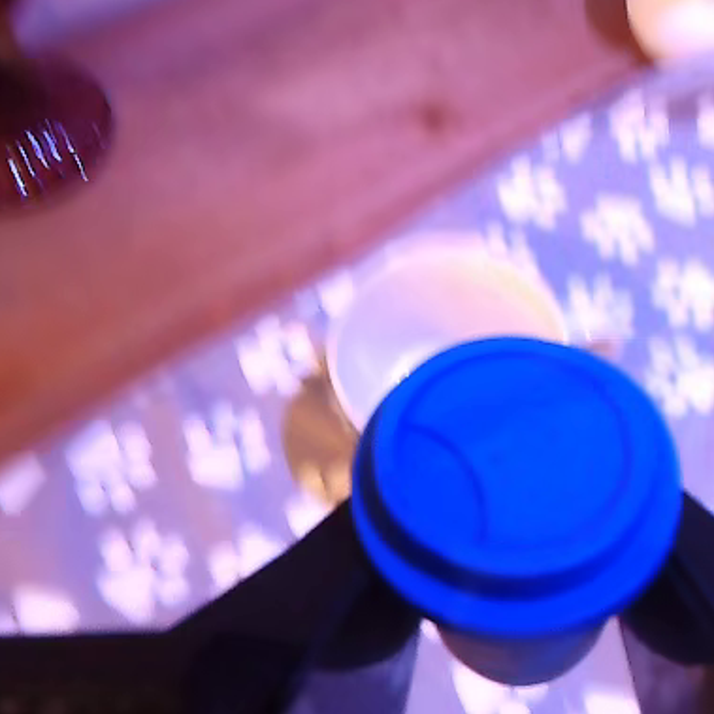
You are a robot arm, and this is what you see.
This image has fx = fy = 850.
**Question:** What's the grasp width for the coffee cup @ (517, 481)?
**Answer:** 3.2 cm

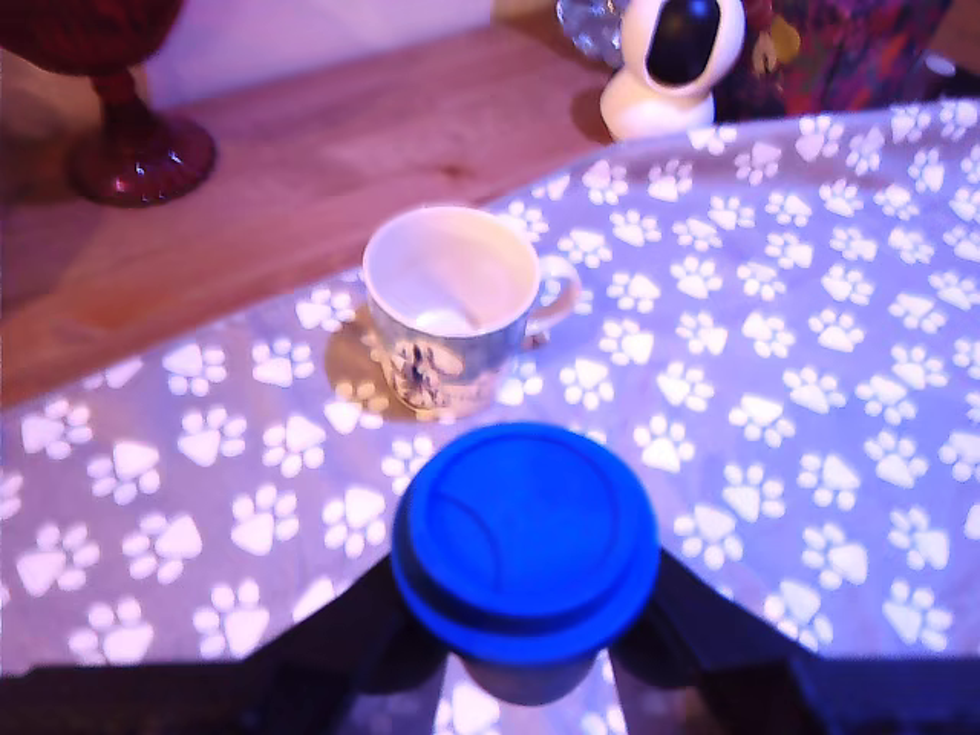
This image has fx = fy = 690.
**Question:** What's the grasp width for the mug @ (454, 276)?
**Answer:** 8.7 cm

